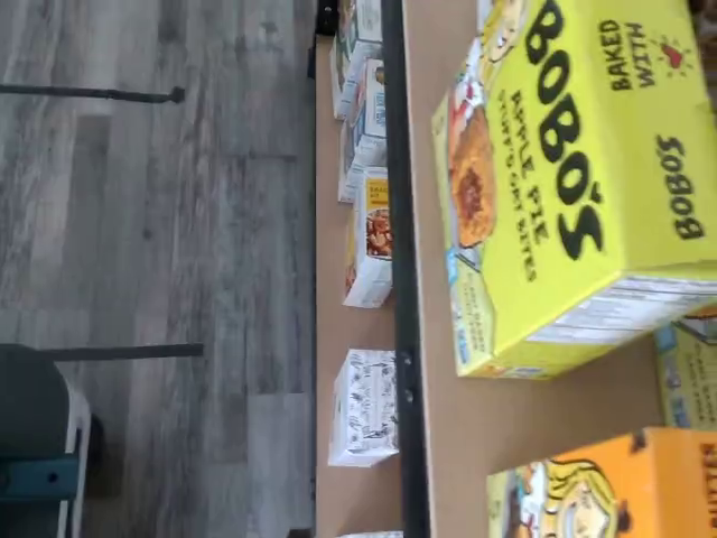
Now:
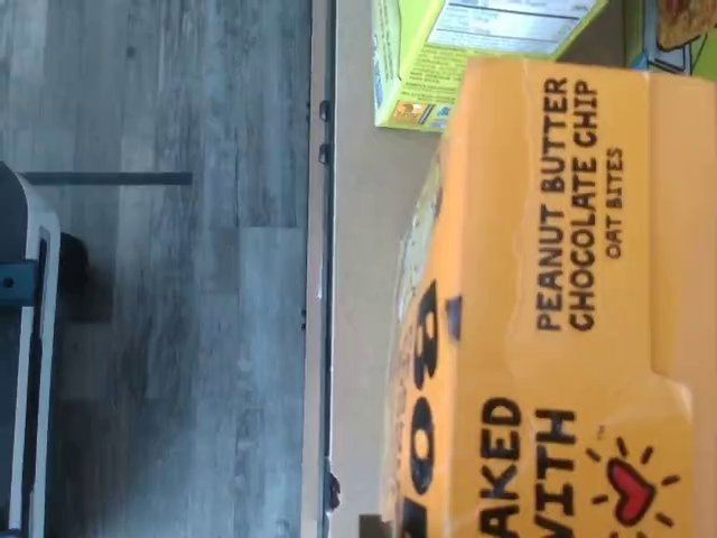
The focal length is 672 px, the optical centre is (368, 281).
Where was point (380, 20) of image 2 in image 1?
[465, 300]
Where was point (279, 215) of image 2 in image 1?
[285, 382]
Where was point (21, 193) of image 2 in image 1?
[64, 386]
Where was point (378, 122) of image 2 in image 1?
[460, 374]
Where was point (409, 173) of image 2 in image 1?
[488, 414]
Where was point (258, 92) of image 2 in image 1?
[265, 267]
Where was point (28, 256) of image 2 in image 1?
[68, 449]
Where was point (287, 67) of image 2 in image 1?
[291, 244]
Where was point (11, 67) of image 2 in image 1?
[32, 251]
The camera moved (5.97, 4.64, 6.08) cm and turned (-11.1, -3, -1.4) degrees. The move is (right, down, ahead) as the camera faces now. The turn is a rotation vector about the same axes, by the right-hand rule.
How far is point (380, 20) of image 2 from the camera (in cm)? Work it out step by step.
Match in image 1: (465, 300)
Lens distortion: small
With the camera's turn undone = (465, 300) rotated by (11.1, 3, 1.4) degrees = (504, 171)
Disparity in y = 171 - 20 = 151 px
Pixels from centre = 171 - 281 = -110 px
Depth = (focal length · move down - pixels from centre · move ahead) / disparity = (672 · 4.64 - (-110) · 6.08) / 151 = (3118.08 - (-668.8)) / 151 = 3786.88 / 151 = 25.1 cm
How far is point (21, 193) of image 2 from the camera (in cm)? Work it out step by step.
Match in image 1: (64, 386)
Lens distortion: small
With the camera's turn undone = (64, 386) rotated by (11.1, 3, 1.4) degrees = (108, 247)
Disparity in x = 108 - 21 = 87 px
Pixels from centre = 108 - 368 = -260 px
Depth = (focal length · move right - pixels from centre · move ahead) / disparity = (672 · 5.97 - (-260) · 6.08) / 87 = (4011.84 - (-1580.8)) / 87 = 5592.64 / 87 = 64.3 cm
